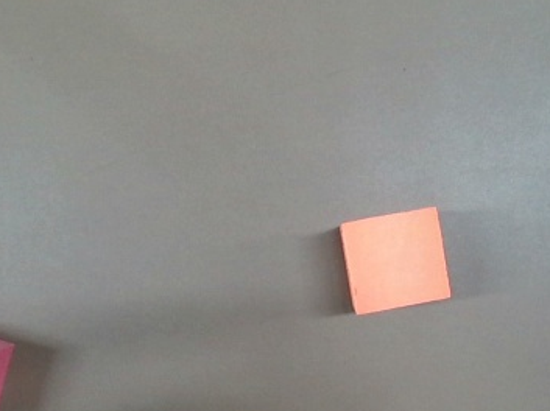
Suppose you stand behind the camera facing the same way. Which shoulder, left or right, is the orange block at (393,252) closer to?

Right.

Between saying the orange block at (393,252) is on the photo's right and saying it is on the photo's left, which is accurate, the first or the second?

The first.

